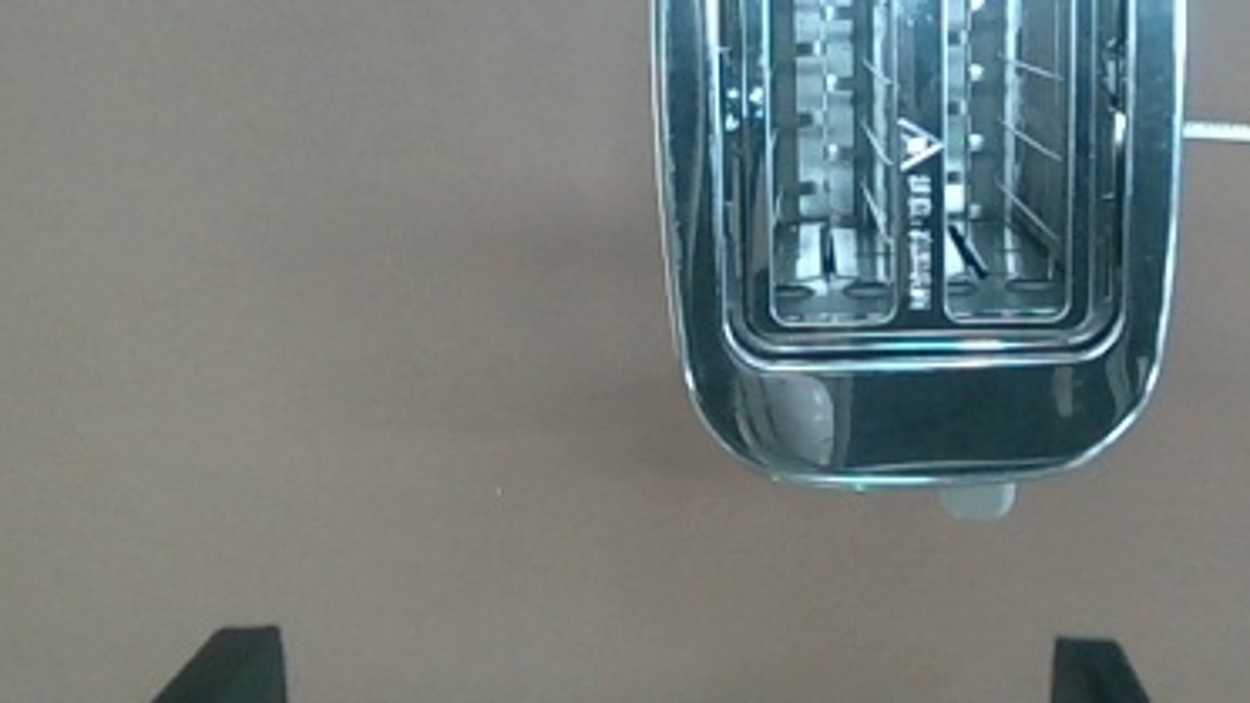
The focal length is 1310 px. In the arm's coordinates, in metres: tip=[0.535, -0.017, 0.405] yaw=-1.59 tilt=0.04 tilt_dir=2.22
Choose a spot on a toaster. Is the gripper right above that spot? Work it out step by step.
Toaster: pixel (908, 190)
Spot straight below the gripper: (745, 286)
Offset right in the image ≈ 0.048 m
Offset up in the image ≈ 0.028 m
Image right, in the arm's axes = (cos(yaw), sin(yaw)) = (cos(-1.59), sin(-1.59)) = (-0.019, -1.000)
Image up, in the arm's axes = (-sin(yaw), cos(yaw)) = (1.000, -0.019)
Move = offset right * image right + offset up * image up = 0.048 * (-0.019, -1.000) + 0.028 * (1.000, -0.019) = (0.027, -0.049) m
Goal = tip + move = (0.535, -0.017) + (0.027, -0.049) = (0.562, -0.066) m
Distance to move = sqrt(0.027^2 + (-0.049)^2) = 0.056 m
Lined up (within 0.02 m)? 0.056 >= 0.02, so no
